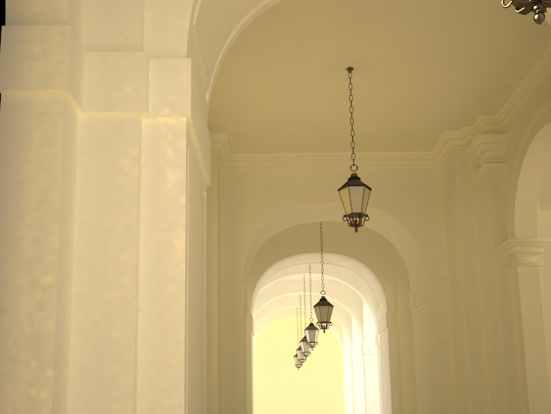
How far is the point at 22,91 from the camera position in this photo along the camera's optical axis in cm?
422

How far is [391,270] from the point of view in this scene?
17.5 metres

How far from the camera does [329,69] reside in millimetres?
10257

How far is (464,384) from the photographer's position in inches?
459

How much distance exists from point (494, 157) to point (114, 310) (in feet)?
30.3

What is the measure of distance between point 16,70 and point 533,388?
29.9ft

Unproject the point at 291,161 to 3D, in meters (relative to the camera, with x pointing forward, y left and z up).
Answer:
(13.51, -0.33, 0.89)

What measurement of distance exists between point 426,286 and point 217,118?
16.9ft

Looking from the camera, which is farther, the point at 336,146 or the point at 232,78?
the point at 336,146

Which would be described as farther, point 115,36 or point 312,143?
point 312,143

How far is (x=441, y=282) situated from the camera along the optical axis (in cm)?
1285

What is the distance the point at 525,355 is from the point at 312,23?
611 cm

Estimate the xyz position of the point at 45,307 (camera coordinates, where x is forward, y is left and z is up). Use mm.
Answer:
(3841, 1349, -587)

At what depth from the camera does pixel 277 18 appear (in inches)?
353

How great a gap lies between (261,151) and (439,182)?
365 cm

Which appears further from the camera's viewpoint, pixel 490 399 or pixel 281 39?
pixel 490 399

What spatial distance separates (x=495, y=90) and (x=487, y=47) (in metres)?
1.41

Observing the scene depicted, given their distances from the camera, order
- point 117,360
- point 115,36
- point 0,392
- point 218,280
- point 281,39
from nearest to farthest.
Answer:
point 0,392 → point 117,360 → point 115,36 → point 281,39 → point 218,280

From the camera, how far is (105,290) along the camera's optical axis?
13.7 feet

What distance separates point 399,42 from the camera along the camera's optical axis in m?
9.58

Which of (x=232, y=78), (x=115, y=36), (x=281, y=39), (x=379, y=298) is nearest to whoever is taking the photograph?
(x=115, y=36)

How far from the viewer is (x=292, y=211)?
13.6m

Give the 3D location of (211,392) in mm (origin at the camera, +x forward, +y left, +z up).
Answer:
(11296, 1120, -3242)
